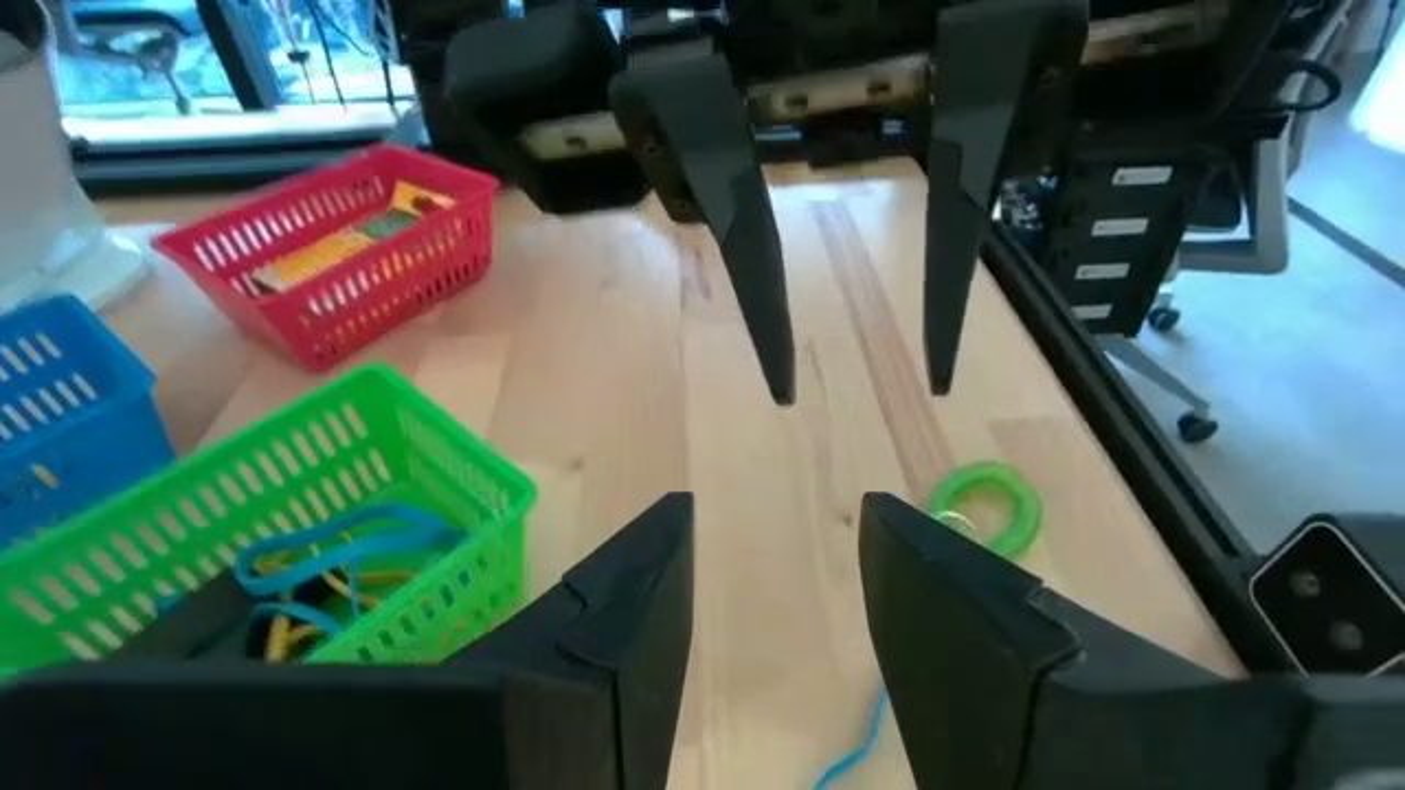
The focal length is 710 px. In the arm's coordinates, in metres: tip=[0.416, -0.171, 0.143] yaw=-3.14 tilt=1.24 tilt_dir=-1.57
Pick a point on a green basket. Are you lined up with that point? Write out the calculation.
Green basket: at (418, 475)
Spot straight below the gripper: below the picture
Gap right in the picture ≈ -0.138 m
Gap up in the picture ≈ 0.145 m
Picture right, in the arm's axes = (cos(yaw), sin(yaw)) = (cos(-3.14), sin(-3.14)) = (-1.000, -0.002)
Picture up, in the arm's axes = (-sin(yaw), cos(yaw)) = (0.002, -1.000)
Move = gap right * picture right + gap up * picture up = -0.138 * (-1.000, -0.002) + 0.145 * (0.002, -1.000) = (0.138, -0.145) m
New position = tip + move = (0.416, -0.171) + (0.138, -0.145) = (0.554, -0.316) m
Distance to move = sqrt(0.138^2 + (-0.145)^2) = 0.200 m
Lined up (within 0.02 m)? 0.200 >= 0.02, so no
